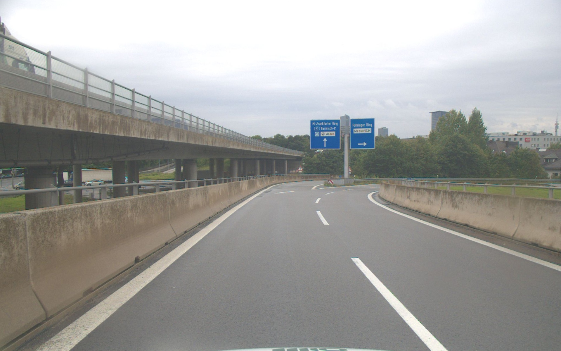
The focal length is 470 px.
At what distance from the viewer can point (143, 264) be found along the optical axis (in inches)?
305

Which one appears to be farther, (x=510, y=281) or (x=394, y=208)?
(x=394, y=208)

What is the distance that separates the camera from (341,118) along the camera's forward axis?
71.0m

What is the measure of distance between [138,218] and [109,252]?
159 centimetres

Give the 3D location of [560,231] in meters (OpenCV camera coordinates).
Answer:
(5.82, 1.19, 9.98)

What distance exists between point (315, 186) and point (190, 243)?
48.0 metres

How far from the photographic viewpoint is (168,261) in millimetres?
8226

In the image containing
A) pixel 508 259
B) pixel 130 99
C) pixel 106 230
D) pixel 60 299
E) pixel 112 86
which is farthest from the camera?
pixel 130 99

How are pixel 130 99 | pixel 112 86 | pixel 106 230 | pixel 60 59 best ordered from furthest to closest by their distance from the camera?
pixel 130 99 → pixel 112 86 → pixel 60 59 → pixel 106 230

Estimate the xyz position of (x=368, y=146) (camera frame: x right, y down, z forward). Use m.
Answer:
(12.41, -3.63, 69.88)

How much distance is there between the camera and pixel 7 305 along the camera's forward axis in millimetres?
4102

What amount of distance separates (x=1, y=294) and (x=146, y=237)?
4.38 m

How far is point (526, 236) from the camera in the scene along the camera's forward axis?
11081mm

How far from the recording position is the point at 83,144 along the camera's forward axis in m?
21.4

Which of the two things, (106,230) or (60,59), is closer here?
(106,230)

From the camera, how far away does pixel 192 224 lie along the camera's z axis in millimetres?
12438

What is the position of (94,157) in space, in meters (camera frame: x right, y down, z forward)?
(-9.40, -0.70, 23.28)

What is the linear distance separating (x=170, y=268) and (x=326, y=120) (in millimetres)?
65209

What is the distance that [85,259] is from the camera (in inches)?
228

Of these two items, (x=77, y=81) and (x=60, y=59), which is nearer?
(x=60, y=59)

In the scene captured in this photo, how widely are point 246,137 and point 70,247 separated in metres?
57.2

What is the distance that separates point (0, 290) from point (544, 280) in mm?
7160

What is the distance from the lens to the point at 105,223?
6.63 meters
